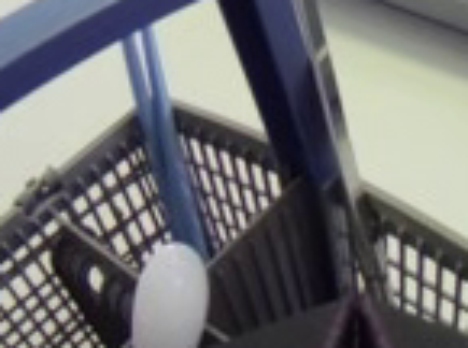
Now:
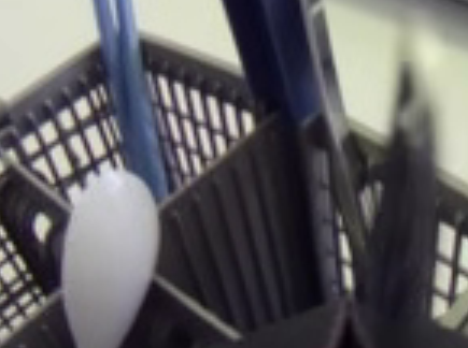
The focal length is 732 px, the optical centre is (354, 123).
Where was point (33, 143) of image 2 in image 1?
[83, 203]
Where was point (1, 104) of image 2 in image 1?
[53, 172]
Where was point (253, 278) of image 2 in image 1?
[284, 316]
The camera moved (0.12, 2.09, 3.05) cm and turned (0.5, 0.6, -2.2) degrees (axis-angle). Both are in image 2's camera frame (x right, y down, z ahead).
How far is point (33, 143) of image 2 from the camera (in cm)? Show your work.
In image 1: (83, 203)
Lens distortion: too large to triangulate
Estimated depth: about 22.1 cm
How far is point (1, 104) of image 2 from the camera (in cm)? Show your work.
In image 1: (53, 172)
Lens distortion: too large to triangulate
Estimated depth: about 20.5 cm
